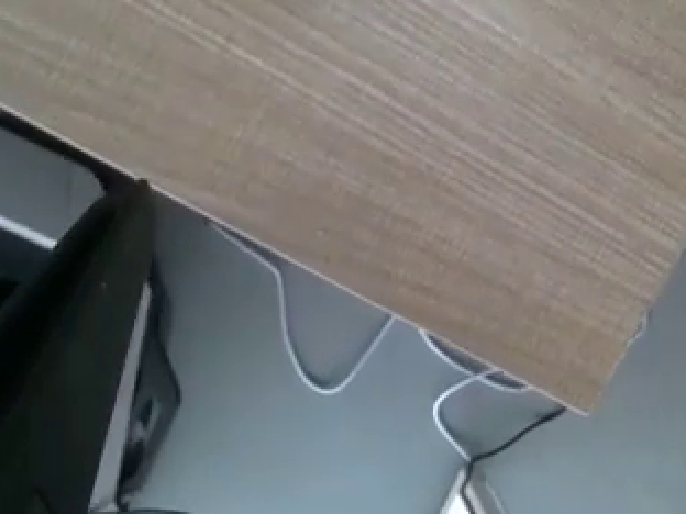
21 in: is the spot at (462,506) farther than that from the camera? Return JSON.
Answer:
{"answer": true}
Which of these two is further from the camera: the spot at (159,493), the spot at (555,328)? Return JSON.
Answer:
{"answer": "spot at (159,493)"}
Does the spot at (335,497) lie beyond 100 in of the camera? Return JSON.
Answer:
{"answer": false}
